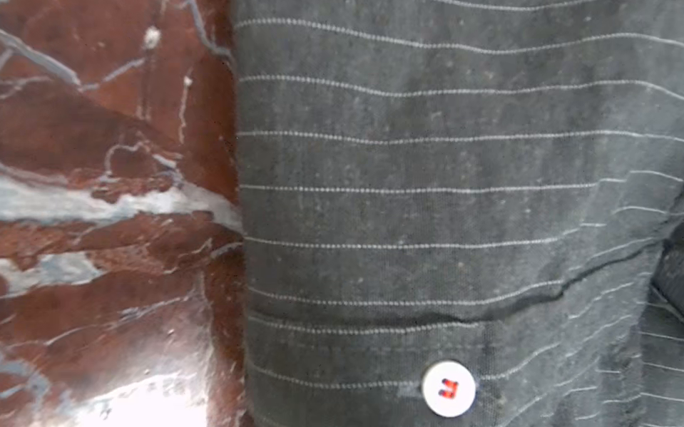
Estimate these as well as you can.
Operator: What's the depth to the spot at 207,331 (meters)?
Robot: 0.131 metres
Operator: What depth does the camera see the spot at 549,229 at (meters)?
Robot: 0.136 metres
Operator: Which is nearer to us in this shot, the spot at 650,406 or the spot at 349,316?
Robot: the spot at 349,316
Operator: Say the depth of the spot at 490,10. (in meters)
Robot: 0.137 metres
